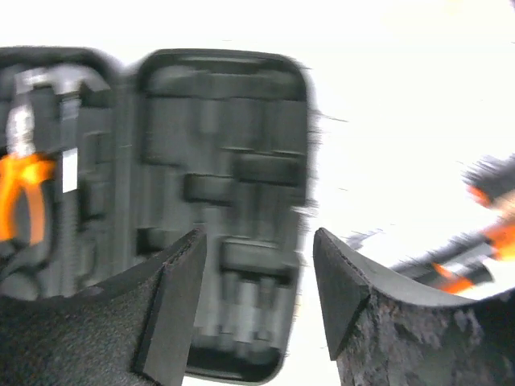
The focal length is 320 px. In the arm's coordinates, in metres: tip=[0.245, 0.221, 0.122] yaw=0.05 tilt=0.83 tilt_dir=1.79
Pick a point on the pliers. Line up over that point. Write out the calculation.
Pliers: pixel (26, 169)
Spot straight below the gripper: (281, 214)
Error right in the image ~ -0.221 m
Error up in the image ~ 0.037 m
Image right, in the arm's axes = (cos(yaw), sin(yaw)) = (cos(0.05), sin(0.05)) = (0.999, 0.050)
Image up, in the arm's axes = (-sin(yaw), cos(yaw)) = (-0.050, 0.999)
Move = error right * image right + error up * image up = -0.221 * (0.999, 0.050) + 0.037 * (-0.050, 0.999) = (-0.223, 0.026) m
New position = tip + move = (0.245, 0.221) + (-0.223, 0.026) = (0.022, 0.247) m
Distance to move = sqrt((-0.223)**2 + 0.026**2) = 0.225 m
Lined up before moving (within 0.02 m)? 0.225 >= 0.02, so no
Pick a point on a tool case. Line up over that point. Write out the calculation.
Tool case: pixel (194, 141)
Spot straight below the gripper: (281, 214)
Error right in the image ~ -0.070 m
Error up in the image ~ 0.058 m
Image right, in the arm's axes = (cos(yaw), sin(yaw)) = (cos(0.05), sin(0.05)) = (0.999, 0.050)
Image up, in the arm's axes = (-sin(yaw), cos(yaw)) = (-0.050, 0.999)
Move = error right * image right + error up * image up = -0.070 * (0.999, 0.050) + 0.058 * (-0.050, 0.999) = (-0.073, 0.054) m
New position = tip + move = (0.245, 0.221) + (-0.073, 0.054) = (0.172, 0.275) m
Distance to move = sqrt((-0.073)**2 + 0.054**2) = 0.091 m
Lined up before moving (within 0.02 m)? 0.091 >= 0.02, so no
